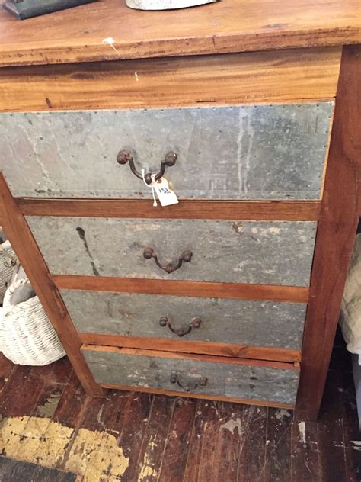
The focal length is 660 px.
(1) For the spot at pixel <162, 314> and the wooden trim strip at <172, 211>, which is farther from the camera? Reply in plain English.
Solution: Of the pair the spot at pixel <162, 314> and the wooden trim strip at <172, 211>, the one farther out is the spot at pixel <162, 314>.
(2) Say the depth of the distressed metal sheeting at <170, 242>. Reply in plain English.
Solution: Measured from the camera, the distressed metal sheeting at <170, 242> is 1.45 m away.
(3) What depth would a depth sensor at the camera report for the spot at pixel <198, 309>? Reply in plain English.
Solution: Seen from the camera, the spot at pixel <198, 309> lies at a depth of 1.58 m.
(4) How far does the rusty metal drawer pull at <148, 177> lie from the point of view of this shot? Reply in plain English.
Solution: The rusty metal drawer pull at <148, 177> lies at roughly 1.32 m from the camera.
